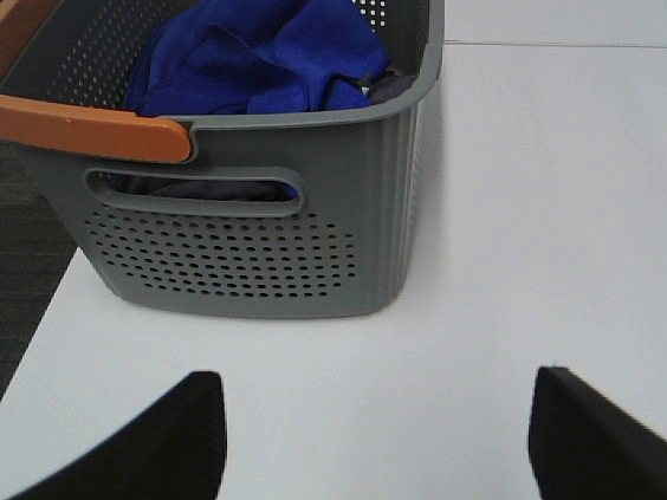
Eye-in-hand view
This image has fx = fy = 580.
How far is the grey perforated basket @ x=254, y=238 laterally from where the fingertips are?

7.0 centimeters left

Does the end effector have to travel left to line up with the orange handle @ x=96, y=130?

yep

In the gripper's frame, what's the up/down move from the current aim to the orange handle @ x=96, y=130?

2.9 centimeters up

